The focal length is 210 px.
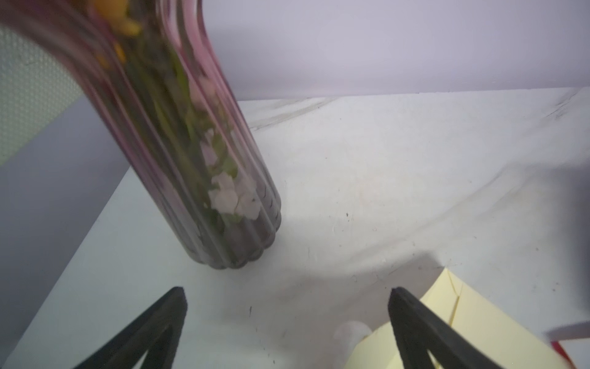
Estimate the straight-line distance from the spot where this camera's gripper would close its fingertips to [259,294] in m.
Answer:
0.11

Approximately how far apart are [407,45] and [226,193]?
1.145 ft

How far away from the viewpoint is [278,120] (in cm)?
33.9

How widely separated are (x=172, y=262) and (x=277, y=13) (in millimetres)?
335

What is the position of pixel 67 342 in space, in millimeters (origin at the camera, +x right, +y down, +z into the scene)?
(-195, 132, 181)

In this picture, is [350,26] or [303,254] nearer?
[303,254]

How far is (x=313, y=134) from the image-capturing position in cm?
31.2

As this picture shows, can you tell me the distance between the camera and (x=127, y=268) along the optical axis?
214 millimetres

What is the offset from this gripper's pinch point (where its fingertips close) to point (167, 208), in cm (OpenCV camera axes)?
(-7.9, -3.5, 3.8)

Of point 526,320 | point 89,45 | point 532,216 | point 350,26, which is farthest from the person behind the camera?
point 350,26

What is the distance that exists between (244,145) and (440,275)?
198 mm

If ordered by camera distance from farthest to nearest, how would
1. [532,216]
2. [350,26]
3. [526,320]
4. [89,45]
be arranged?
[350,26] → [532,216] → [526,320] → [89,45]

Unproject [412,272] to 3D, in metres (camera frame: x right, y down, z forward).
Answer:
(0.112, 0.078, 0.189)

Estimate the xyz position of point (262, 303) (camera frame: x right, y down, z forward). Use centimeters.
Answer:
(-2.4, 10.1, 18.4)

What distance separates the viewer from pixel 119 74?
80 mm

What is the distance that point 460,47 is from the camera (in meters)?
0.32

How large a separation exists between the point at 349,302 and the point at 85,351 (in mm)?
229

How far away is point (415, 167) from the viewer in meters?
0.26

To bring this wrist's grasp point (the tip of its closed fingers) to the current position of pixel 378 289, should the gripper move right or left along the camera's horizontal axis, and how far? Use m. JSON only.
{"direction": "right", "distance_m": 0.078}

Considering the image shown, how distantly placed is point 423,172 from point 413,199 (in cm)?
4.4

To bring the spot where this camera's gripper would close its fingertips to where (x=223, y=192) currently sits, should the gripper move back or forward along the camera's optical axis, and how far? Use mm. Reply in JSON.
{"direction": "forward", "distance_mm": 45}

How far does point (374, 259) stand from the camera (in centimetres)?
19.8

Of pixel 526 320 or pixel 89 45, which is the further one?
pixel 526 320

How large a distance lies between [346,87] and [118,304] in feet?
1.35

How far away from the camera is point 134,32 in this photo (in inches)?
2.91

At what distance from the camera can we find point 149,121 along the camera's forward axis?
0.307ft

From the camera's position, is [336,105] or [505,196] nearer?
[505,196]
